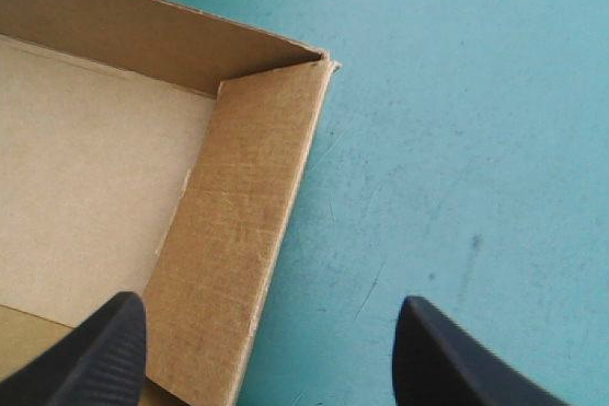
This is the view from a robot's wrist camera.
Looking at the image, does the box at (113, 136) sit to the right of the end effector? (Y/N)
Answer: N
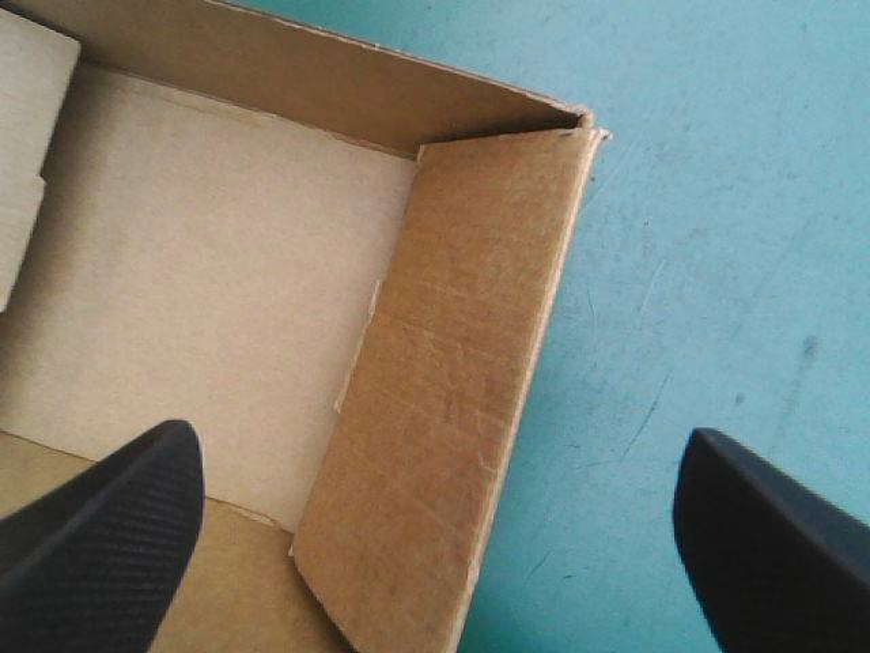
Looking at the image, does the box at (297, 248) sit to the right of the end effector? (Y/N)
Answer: N
